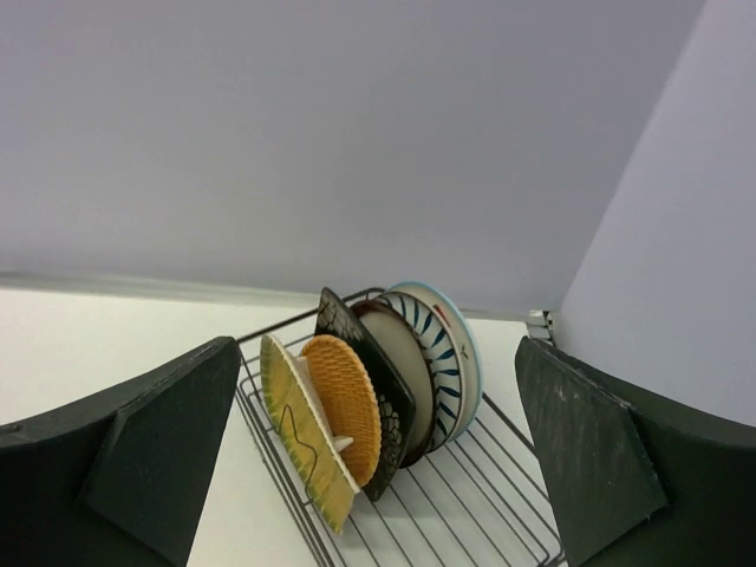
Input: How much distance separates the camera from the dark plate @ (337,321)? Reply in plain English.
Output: Roughly 52.8 centimetres.
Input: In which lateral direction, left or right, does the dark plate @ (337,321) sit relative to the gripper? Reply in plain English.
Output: Hmm, left.
